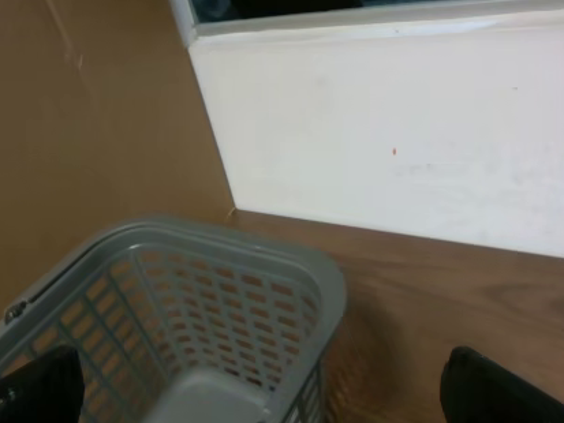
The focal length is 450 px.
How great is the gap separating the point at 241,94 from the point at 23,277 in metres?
0.46

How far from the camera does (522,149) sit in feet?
2.07

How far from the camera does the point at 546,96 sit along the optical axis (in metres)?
0.58

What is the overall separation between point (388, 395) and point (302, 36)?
0.52m

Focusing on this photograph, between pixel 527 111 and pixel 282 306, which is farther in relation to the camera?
pixel 527 111

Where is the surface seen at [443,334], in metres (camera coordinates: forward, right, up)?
(0.630, 0.224, -0.173)

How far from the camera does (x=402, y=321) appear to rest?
0.66 meters

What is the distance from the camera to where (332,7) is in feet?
2.21

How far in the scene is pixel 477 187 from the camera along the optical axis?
69.3cm

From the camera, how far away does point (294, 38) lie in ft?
2.23

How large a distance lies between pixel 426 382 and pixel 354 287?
0.634 ft

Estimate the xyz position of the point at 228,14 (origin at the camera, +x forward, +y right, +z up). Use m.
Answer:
(0.752, -0.092, 0.337)

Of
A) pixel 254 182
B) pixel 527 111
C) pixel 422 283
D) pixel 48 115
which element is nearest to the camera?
pixel 48 115

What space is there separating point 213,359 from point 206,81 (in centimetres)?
48.8

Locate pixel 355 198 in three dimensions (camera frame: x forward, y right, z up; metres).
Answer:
(0.809, 0.132, 0.023)

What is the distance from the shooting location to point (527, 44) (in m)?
0.55

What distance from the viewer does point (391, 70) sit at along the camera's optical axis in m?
0.64

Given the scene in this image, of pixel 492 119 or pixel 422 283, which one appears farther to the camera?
pixel 422 283

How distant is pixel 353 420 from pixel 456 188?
1.255ft

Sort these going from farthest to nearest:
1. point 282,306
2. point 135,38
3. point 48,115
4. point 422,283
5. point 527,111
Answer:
1. point 422,283
2. point 135,38
3. point 527,111
4. point 48,115
5. point 282,306

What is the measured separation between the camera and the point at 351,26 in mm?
632

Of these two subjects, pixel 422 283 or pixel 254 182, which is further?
pixel 254 182

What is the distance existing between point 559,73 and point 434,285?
0.34 m
